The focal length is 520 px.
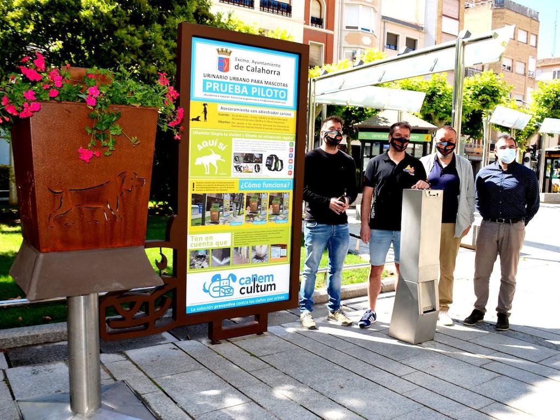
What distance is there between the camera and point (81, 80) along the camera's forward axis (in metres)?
2.58

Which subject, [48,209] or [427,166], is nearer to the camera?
[48,209]

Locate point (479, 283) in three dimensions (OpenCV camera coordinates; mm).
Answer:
(2031, 749, 5365)

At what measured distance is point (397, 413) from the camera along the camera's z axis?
336 cm

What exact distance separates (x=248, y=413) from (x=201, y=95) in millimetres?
2409

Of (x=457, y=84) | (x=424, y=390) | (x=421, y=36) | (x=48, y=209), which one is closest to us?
(x=48, y=209)

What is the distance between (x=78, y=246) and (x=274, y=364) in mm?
2060

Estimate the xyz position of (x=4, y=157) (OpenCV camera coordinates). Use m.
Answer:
(-11.12, -2.10, 20.95)

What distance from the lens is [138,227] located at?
9.21 feet

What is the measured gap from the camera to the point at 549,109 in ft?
103

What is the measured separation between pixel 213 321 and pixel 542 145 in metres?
25.2

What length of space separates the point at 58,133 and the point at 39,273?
0.67m

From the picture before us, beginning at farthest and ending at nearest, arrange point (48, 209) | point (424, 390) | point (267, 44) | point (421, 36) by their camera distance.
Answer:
1. point (421, 36)
2. point (267, 44)
3. point (424, 390)
4. point (48, 209)

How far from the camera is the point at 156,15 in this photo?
1131 centimetres

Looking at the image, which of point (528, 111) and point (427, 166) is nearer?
point (427, 166)

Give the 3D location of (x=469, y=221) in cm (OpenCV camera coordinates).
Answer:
(188, 11, 522)

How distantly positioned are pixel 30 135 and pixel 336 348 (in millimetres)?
3084

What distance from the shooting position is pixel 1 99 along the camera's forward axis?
251 cm

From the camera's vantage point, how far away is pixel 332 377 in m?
3.91

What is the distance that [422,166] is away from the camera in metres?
5.10

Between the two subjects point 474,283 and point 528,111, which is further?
point 528,111

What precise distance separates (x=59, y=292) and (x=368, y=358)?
2693 millimetres

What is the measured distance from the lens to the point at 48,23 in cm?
1086
